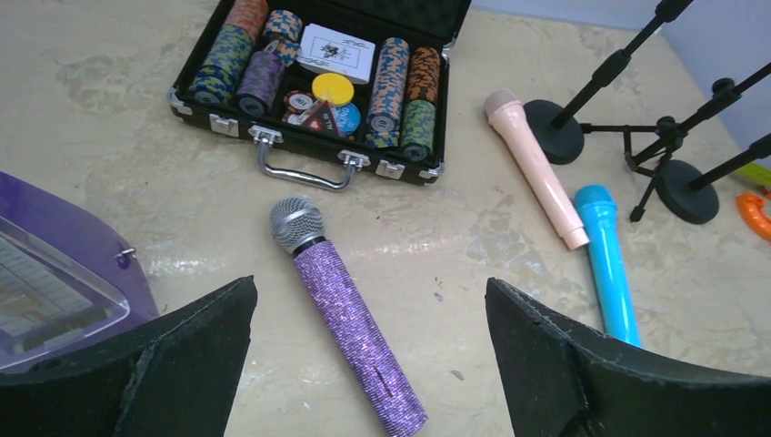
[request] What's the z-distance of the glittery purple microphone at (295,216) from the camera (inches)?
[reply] about 14 inches
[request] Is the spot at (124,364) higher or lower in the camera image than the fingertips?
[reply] lower
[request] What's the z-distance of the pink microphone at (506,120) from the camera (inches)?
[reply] about 20 inches
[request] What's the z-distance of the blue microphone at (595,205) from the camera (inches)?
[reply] about 19 inches
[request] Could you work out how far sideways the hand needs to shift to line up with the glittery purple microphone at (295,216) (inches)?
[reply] 3 inches left
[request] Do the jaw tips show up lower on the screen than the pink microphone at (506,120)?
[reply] yes
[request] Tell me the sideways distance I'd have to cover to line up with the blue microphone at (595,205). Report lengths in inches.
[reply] 10 inches right
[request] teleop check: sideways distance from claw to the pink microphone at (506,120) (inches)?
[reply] 6 inches right
